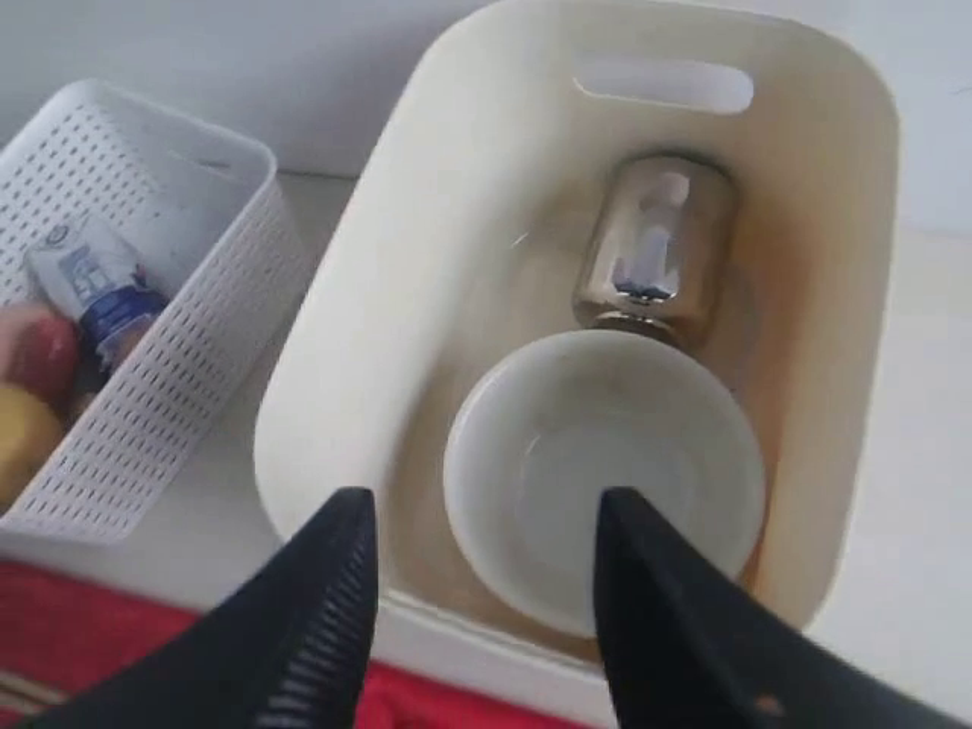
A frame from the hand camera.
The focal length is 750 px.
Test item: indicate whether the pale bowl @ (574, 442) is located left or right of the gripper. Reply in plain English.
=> Relative to the gripper, the pale bowl @ (574, 442) is on the right.
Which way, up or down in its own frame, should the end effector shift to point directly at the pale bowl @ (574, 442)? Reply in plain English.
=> For pointing at the pale bowl @ (574, 442), the required vertical shift in the tool frame is down.
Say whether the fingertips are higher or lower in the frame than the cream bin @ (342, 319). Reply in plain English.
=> The fingertips are lower in the frame.
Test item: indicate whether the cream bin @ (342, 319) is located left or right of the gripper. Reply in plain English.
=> Relative to the gripper, the cream bin @ (342, 319) is on the left.
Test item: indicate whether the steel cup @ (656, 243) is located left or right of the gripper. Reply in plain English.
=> Relative to the gripper, the steel cup @ (656, 243) is on the right.
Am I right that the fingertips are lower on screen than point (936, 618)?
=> No.
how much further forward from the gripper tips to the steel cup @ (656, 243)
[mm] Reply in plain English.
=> Along the tool axis, the steel cup @ (656, 243) sits beyond the tool tip by 233 millimetres.
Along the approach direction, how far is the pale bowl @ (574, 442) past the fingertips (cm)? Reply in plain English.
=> Only counting the approach direction, the pale bowl @ (574, 442) is forward of the fingertip plane by 21.2 centimetres.
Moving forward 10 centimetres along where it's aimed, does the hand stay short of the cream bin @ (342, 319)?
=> yes
